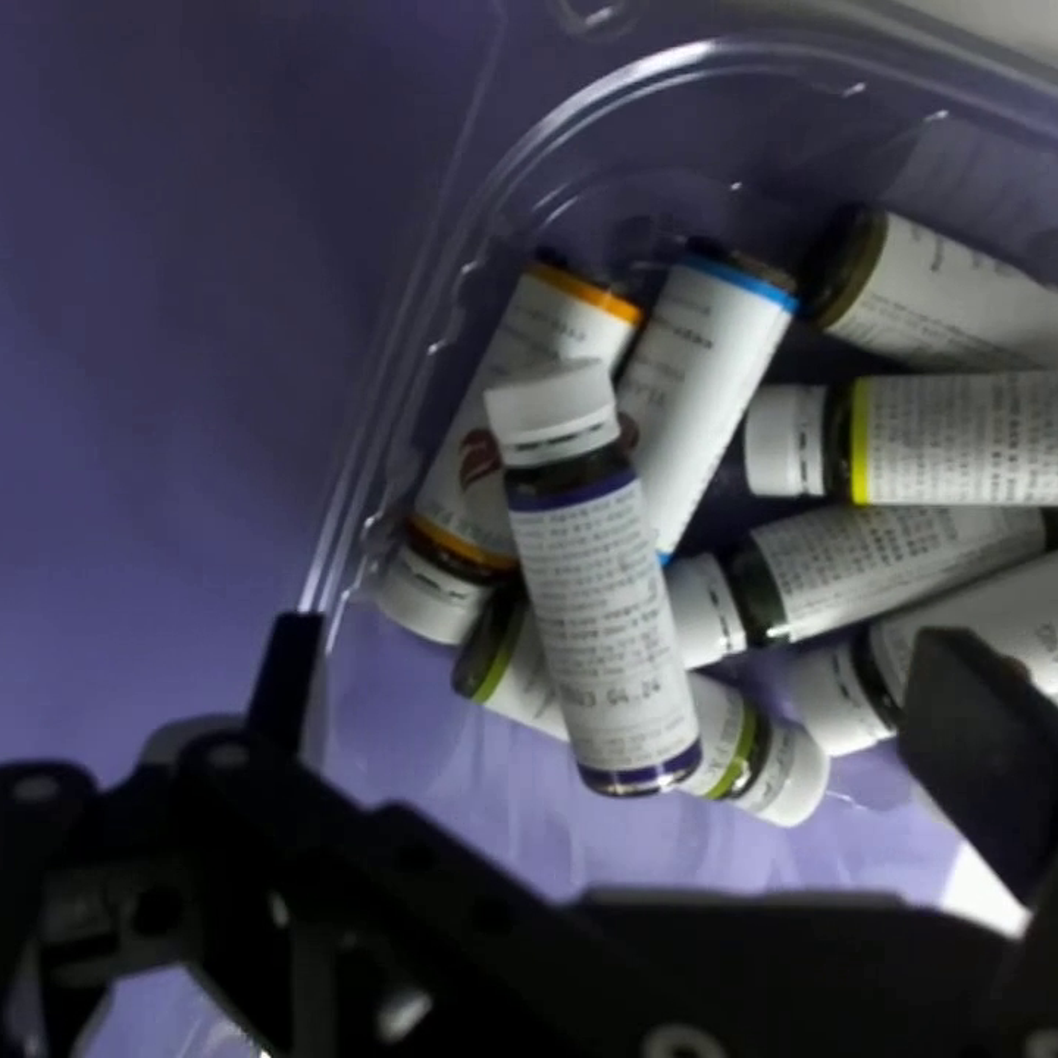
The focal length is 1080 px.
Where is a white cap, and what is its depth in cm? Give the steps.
Position in the image: (431, 600)
Edges: (383, 575), (473, 621)
Size in pixels = √((473 - 383)² + (621 - 575)²) = 101 px
Physical size ≈ 2.0 cm
Distance = focal length · physical size / size in pixels = 1080 · 2.0 / 101 = 21.4 cm
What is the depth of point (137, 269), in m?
0.218
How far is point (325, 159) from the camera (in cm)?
21.1
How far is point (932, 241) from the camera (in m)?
0.195
